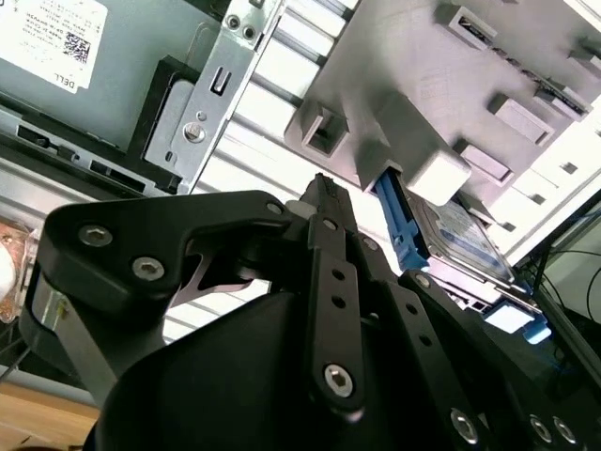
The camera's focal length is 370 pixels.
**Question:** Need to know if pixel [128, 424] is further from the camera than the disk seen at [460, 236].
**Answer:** no

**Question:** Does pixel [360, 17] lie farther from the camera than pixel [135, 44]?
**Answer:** yes

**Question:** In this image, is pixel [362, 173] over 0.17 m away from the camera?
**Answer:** yes

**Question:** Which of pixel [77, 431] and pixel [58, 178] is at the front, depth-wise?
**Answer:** Pixel [58, 178], it seems.

